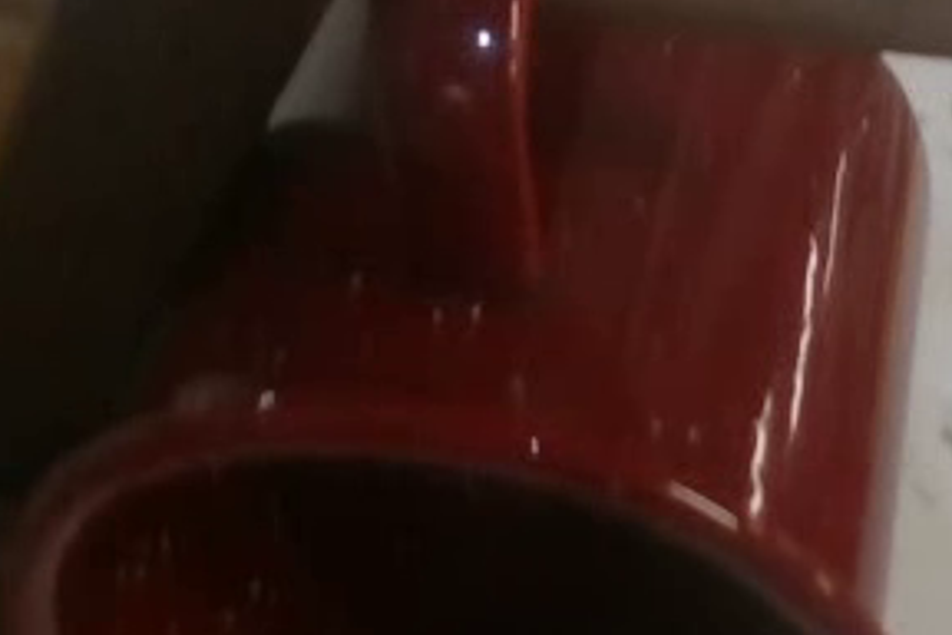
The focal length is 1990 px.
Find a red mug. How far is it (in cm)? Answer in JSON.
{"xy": [517, 441], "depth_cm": 18.0}
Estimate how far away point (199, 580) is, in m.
0.239
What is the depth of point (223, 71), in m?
0.191
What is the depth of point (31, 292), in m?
0.229
